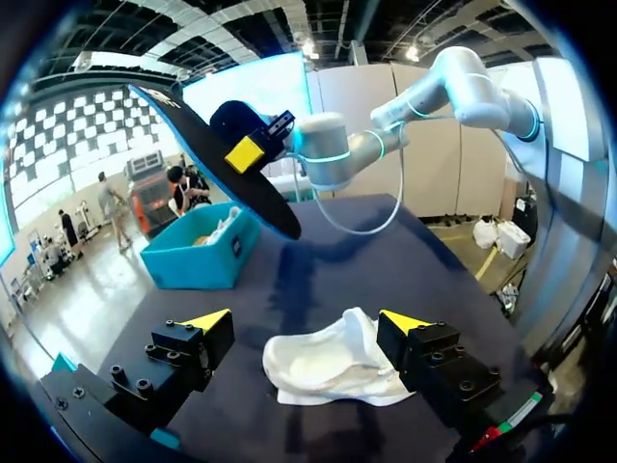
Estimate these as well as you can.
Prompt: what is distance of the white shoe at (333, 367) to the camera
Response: About 241mm

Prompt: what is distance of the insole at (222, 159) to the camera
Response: About 155mm

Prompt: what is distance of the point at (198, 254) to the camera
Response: About 454mm

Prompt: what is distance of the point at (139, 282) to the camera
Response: About 1965mm

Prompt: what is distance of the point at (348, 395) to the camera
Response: About 210mm

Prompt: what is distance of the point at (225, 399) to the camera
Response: About 238mm

